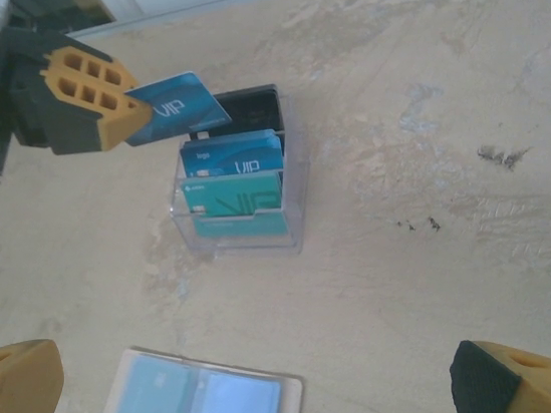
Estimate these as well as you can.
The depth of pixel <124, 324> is 350 mm.
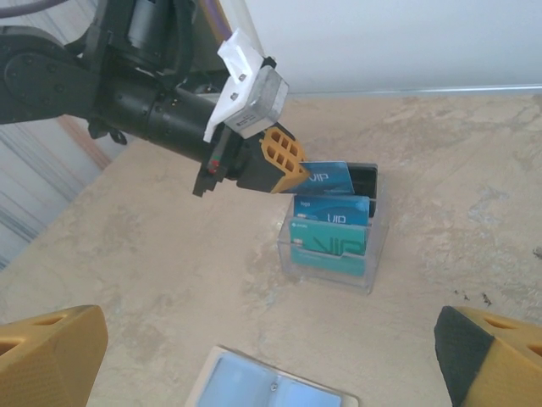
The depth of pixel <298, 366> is 326 mm.
